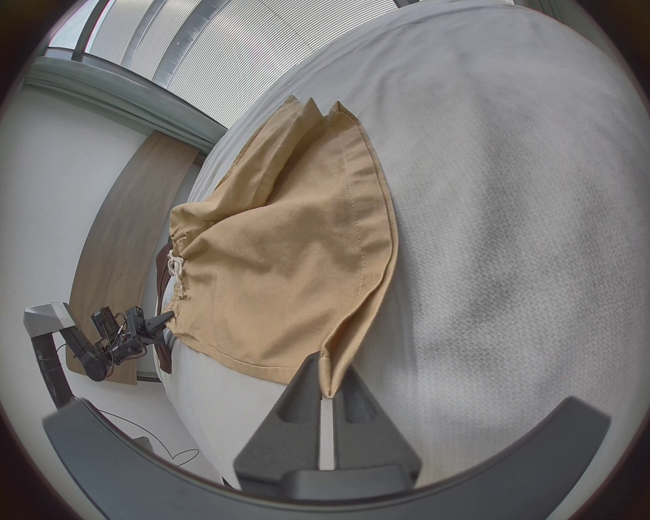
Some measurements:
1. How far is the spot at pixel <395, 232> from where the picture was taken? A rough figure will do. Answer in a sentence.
The distance from the camera to the spot at pixel <395, 232> is 94mm.
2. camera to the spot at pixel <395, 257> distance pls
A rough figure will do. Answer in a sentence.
Along the camera's viewing axis, the spot at pixel <395, 257> is 89mm out.
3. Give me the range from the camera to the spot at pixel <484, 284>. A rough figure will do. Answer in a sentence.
The camera is separated from the spot at pixel <484, 284> by 61mm.
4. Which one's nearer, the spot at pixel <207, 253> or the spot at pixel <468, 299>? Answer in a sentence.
Comparing the spot at pixel <207, 253> with the spot at pixel <468, 299>, the nearer to the camera is the spot at pixel <468, 299>.
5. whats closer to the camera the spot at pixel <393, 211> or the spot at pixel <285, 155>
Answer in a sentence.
Comparing the spot at pixel <393, 211> with the spot at pixel <285, 155>, the nearer to the camera is the spot at pixel <393, 211>.
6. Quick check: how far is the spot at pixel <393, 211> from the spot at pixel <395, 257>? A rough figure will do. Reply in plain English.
Straight-line distance, the spot at pixel <393, 211> to the spot at pixel <395, 257>: 29mm.
